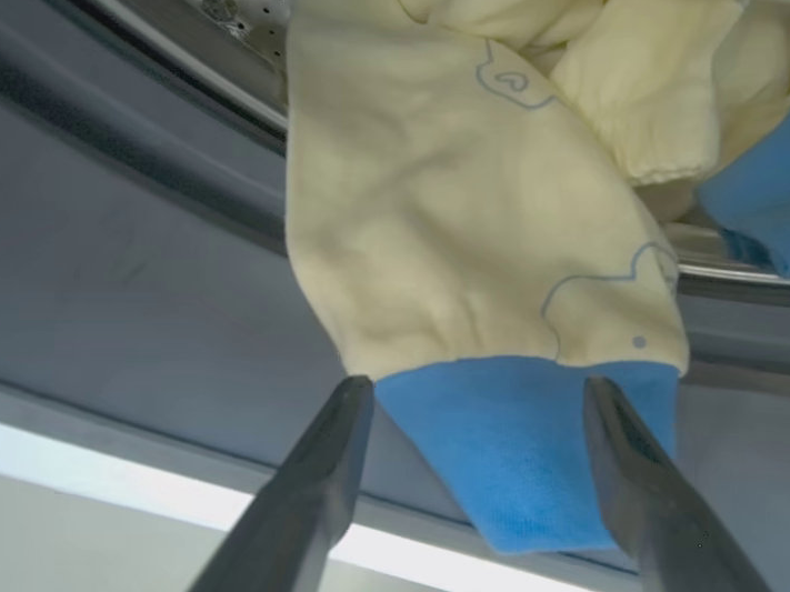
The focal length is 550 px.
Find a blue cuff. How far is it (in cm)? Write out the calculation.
Pixel: (526, 458)
Opposite edges: (518, 553), (528, 356)
Span in pixels = sqrt((528 - 518)^2 + (553 - 356)^2) = 197 px
Real span: about 4.6 cm
Depth = focal length * real span / span in pixels = 550 * 4.6 / 197 = 12.8 cm
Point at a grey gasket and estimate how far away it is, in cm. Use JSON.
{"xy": [49, 204], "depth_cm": 10.9}
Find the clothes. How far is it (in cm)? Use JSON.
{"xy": [482, 204], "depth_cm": 15.6}
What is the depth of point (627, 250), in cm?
14.9
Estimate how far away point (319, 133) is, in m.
0.152
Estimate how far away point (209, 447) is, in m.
0.118
